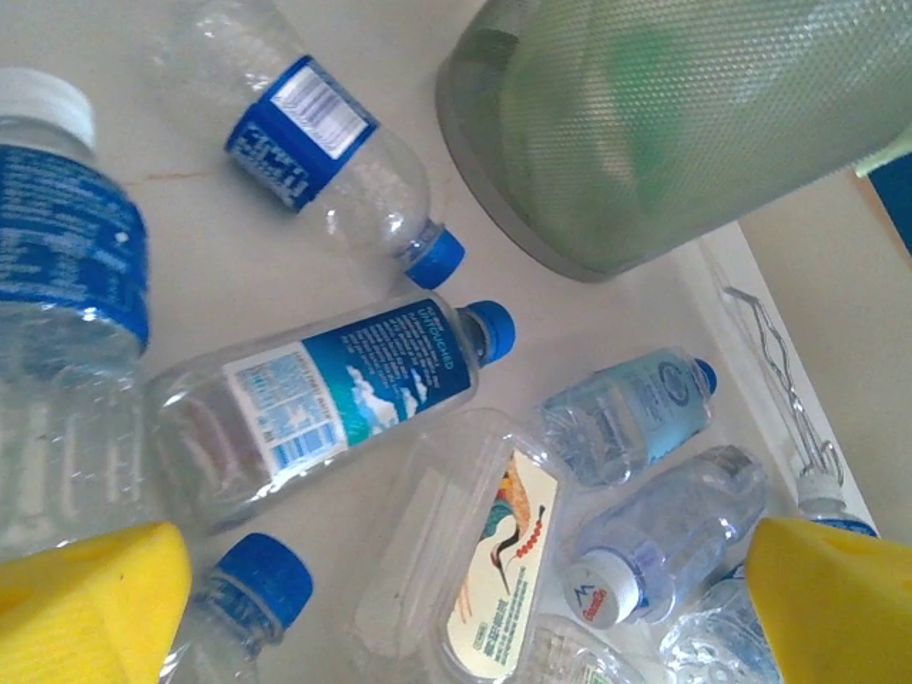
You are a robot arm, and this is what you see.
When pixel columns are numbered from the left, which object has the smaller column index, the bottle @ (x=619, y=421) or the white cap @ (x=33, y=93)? the white cap
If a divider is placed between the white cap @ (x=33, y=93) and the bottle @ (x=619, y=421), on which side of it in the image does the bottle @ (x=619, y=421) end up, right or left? right
